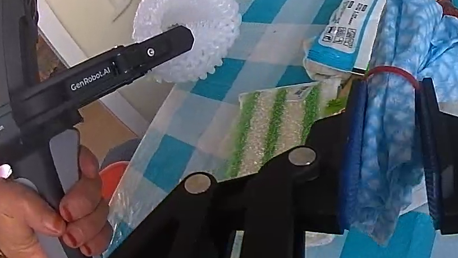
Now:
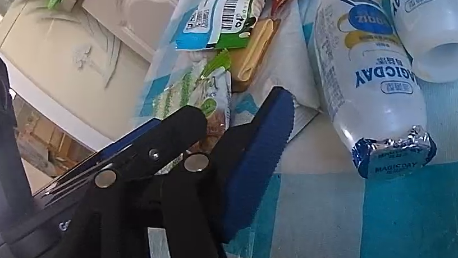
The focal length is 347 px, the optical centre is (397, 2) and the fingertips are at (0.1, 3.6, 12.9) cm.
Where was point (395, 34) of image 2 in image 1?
out of view
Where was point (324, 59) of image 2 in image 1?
out of view
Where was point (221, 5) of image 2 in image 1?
[371, 29]
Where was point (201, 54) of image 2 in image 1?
[335, 73]
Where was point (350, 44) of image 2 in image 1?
out of view
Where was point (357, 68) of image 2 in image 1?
out of view
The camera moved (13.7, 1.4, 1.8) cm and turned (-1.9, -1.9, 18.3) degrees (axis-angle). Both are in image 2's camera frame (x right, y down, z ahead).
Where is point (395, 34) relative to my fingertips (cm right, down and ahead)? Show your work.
Match in image 1: out of view, so can't triangulate
Depth by eye ≈ 16.0 cm
Right of the camera = (x − centre x) × depth ÷ focal length = (395 − 397) × 16.0 ÷ 347 = -0.1 cm
Down from the camera = (y − centre y) × depth ÷ focal length = (34 − 2) × 16.0 ÷ 347 = 1.5 cm
Offset = (right, down, depth) − fingertips = (-0.1, 1.5, 16.0) − (0.1, 3.6, 12.9) = (-0.2, -2.1, 3.1) cm
Between the fingers? no
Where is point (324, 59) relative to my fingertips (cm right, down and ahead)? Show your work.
Match in image 1: out of view, so can't triangulate
Depth by eye ≈ 15.2 cm
Right of the camera = (x − centre x) × depth ÷ focal length = (324 − 397) × 15.2 ÷ 347 = -3.2 cm
Down from the camera = (y − centre y) × depth ÷ focal length = (59 − 2) × 15.2 ÷ 347 = 2.5 cm
Offset = (right, down, depth) − fingertips = (-3.2, 2.5, 15.2) − (0.1, 3.6, 12.9) = (-3.3, -1.1, 2.3) cm
Between the fingers? no
